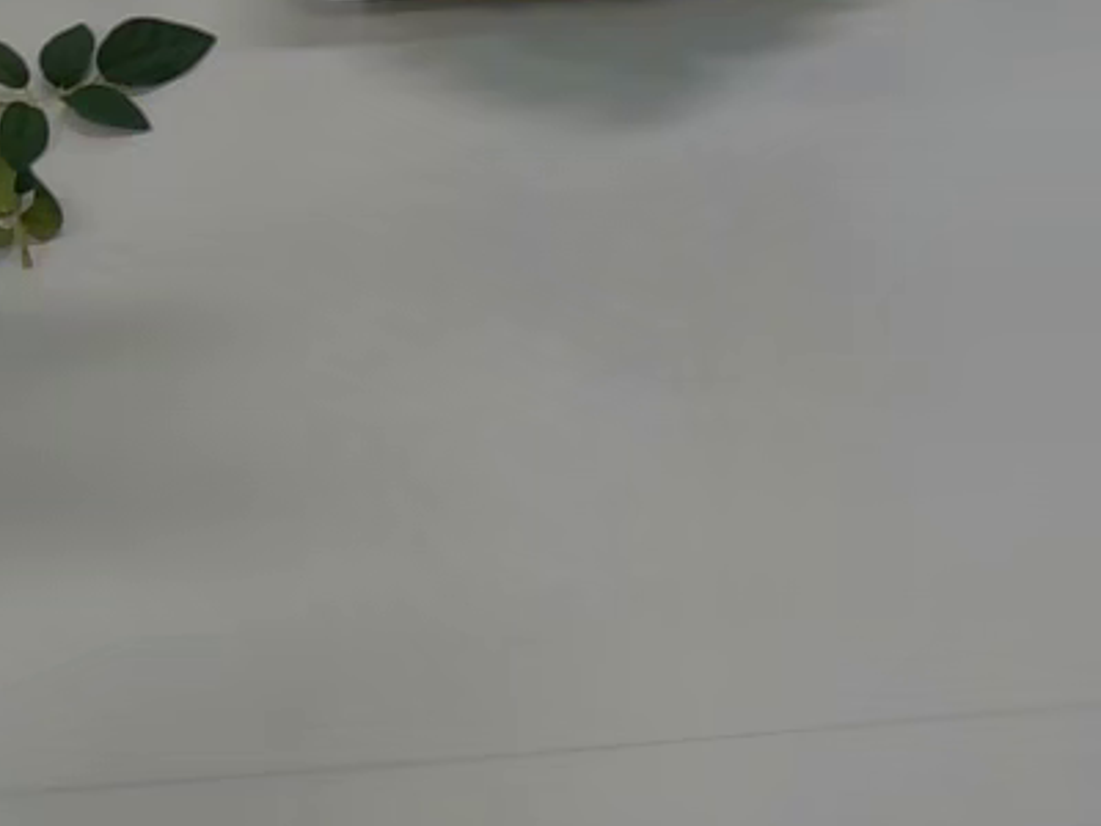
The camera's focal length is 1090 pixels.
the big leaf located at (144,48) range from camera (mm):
675
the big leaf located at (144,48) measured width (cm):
6.7
